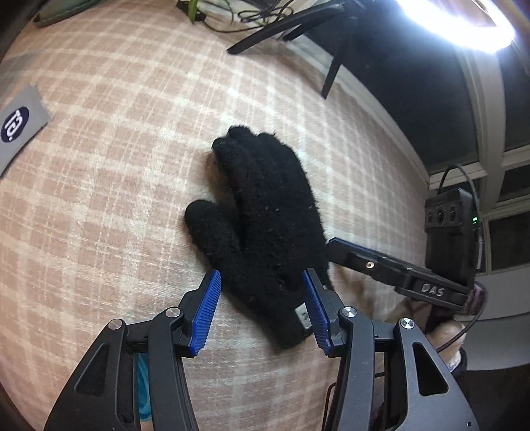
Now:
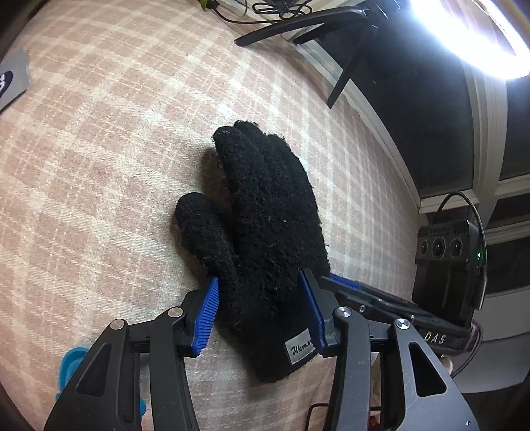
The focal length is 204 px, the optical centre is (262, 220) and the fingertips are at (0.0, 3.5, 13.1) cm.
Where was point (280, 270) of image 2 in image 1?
[280, 248]
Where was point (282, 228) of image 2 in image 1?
[275, 215]
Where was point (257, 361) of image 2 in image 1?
[274, 329]
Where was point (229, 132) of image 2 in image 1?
[225, 142]
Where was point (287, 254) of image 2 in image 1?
[282, 235]
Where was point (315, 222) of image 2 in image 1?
[307, 206]
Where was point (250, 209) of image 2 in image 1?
[251, 203]
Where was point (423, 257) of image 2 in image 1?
[430, 225]
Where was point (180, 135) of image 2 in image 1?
[192, 146]
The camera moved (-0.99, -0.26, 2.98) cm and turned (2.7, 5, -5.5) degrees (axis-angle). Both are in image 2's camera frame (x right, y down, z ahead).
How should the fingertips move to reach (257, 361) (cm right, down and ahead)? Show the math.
In image 1: (274, 329)
Lens distortion: too large to triangulate
Depth by eye ≈ 12.4 cm
Right of the camera ≈ -0.4 cm
Down from the camera ≈ 10.4 cm
From the fingertips = (right, down, depth) - fingertips = (-0.4, 10.4, 12.4) - (0.0, 3.5, 13.1) = (-0.4, 6.9, -0.7) cm
Is that point where the fingertips would close? no
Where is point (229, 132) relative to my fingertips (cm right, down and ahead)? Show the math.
In image 1: (225, 142)
Lens distortion: too large to triangulate
Depth by eye ≈ 12.1 cm
Right of the camera ≈ -2.1 cm
Down from the camera ≈ -5.7 cm
From the fingertips = (right, down, depth) - fingertips = (-2.1, -5.7, 12.1) - (0.0, 3.5, 13.1) = (-2.1, -9.2, -1.0) cm
Is that point where the fingertips would close? no
